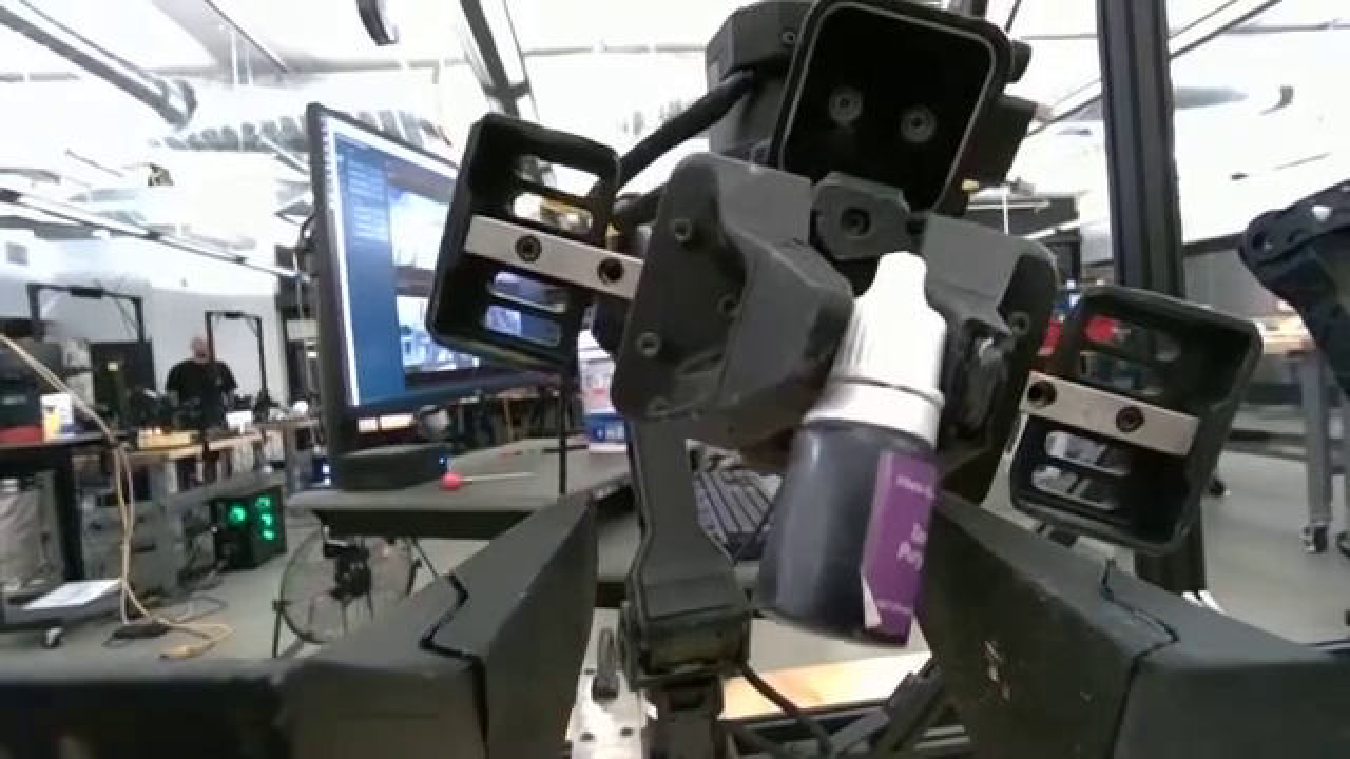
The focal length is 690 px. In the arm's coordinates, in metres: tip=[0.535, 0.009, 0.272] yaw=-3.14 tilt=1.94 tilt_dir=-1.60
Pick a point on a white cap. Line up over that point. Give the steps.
White cap: pixel (893, 348)
Going straight down, the gripper lands at: (743, 505)
Gap right in the image ≈ 0.018 m
Gap up in the image ≈ -0.026 m (as if seen from straight overhead; perspective puts the point's pixel above the landing spot)
Image right, in the arm's axes = (cos(yaw), sin(yaw)) = (cos(-3.14), sin(-3.14)) = (-1.000, -0.002)
Image up, in the arm's axes = (-sin(yaw), cos(yaw)) = (0.002, -1.000)
Move = gap right · image right + gap up · image up = 0.018 · (-1.000, -0.002) + (-0.026) · (0.002, -1.000) = (-0.018, 0.026) m
New position = tip + move = (0.535, 0.009) + (-0.018, 0.026) = (0.517, 0.035) m
Length of the move = √((-0.018)² + 0.026²) = 0.032 m
Lined up before the move (within 0.02 m)? 0.032 ≥ 0.02, so no
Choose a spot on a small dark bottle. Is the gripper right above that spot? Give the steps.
Small dark bottle: pixel (840, 566)
Going straight down, the gripper lands at: (743, 505)
Gap right in the image ≈ 0.007 m
Gap up in the image ≈ -0.034 m
Image right, in the arm's axes = (cos(yaw), sin(yaw)) = (cos(-3.14), sin(-3.14)) = (-1.000, -0.002)
Image up, in the arm's axes = (-sin(yaw), cos(yaw)) = (0.002, -1.000)
Move = gap right · image right + gap up · image up = 0.007 · (-1.000, -0.002) + (-0.034) · (0.002, -1.000) = (-0.007, 0.034) m
New position = tip + move = (0.535, 0.009) + (-0.007, 0.034) = (0.528, 0.043) m
Length of the move = √((-0.007)² + 0.034²) = 0.035 m
Lined up (within 0.02 m)? 0.035 ≥ 0.02, so no
